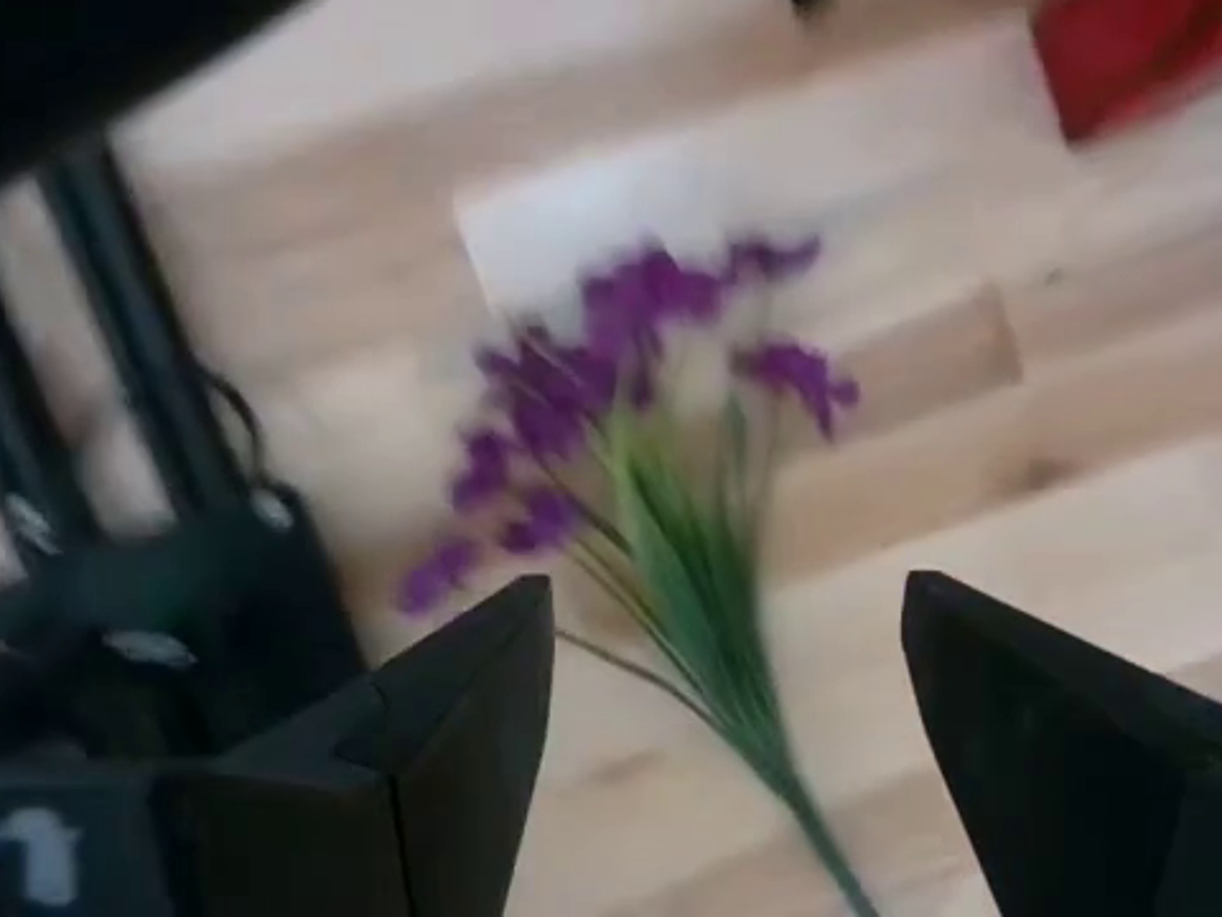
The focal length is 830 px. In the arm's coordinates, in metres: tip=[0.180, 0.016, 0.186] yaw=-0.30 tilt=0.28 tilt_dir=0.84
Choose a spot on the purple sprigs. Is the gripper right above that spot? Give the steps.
Purple sprigs: pixel (645, 457)
Going straight down, the gripper lands at: (628, 468)
Offset right in the image ≈ 0.007 m
Offset up in the image ≈ 0.004 m
Image right, in the arm's axes = (cos(yaw), sin(yaw)) = (cos(-0.30), sin(-0.30)) = (0.955, -0.296)
Image up, in the arm's axes = (-sin(yaw), cos(yaw)) = (0.296, 0.955)
Move = offset right × image right + offset up × image up = 0.007 × (0.955, -0.296) + 0.004 × (0.296, 0.955) = (0.008, 0.002) m
New position = tip + move = (0.180, 0.016) + (0.008, 0.002) = (0.188, 0.018) m
Distance to move = √(0.008² + 0.002²) = 0.008 m
Lined up (within 0.02 m)? 0.008 < 0.02, so yes
